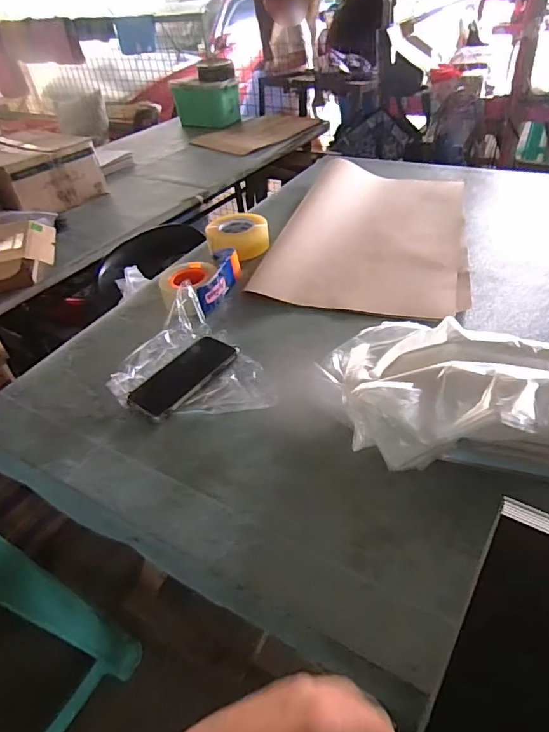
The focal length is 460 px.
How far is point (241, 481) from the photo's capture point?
549mm

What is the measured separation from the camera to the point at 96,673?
1186mm

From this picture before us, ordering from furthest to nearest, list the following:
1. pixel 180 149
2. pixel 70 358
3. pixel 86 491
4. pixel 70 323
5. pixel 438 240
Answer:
pixel 180 149 > pixel 70 323 > pixel 438 240 > pixel 70 358 > pixel 86 491

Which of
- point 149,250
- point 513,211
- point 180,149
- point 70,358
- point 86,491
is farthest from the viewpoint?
point 180,149

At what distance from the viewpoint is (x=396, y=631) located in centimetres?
42.4

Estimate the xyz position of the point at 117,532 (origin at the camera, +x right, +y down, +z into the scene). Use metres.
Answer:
(-0.191, 0.202, 0.587)

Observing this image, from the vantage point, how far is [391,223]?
1010 mm

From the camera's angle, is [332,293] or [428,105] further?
[428,105]

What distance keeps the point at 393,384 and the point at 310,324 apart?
295 mm

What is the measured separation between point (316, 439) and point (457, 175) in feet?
3.32

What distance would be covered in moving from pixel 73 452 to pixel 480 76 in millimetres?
2186

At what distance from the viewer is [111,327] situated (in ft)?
2.80

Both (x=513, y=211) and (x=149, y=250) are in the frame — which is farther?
(x=149, y=250)

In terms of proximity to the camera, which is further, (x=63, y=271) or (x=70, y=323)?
(x=70, y=323)

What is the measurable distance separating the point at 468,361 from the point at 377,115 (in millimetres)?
1980

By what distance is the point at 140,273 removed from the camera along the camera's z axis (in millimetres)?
1256

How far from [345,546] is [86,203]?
5.436 feet

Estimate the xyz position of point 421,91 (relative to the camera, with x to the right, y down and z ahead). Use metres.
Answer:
(0.677, -1.265, 2.014)

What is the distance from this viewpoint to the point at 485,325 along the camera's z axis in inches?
28.28

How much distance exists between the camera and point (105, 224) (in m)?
1.52

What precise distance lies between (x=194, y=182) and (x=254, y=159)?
0.36m

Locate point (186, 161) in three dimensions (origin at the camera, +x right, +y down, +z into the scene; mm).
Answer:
(-402, -941, 2074)

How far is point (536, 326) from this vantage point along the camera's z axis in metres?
0.70
